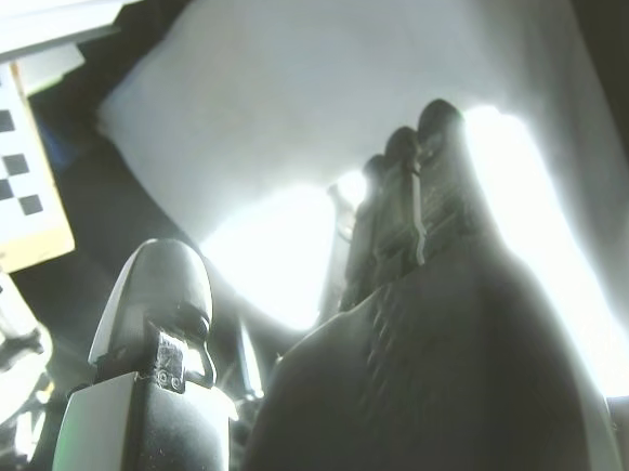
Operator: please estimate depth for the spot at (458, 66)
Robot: Roughly 0.246 m.
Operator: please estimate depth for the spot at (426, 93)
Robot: Roughly 0.268 m.
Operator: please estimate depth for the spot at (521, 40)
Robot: Roughly 0.225 m.
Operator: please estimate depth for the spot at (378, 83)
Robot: Roughly 0.283 m.
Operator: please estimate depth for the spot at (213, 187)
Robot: Roughly 0.469 m.
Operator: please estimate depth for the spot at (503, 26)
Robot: Roughly 0.223 m.
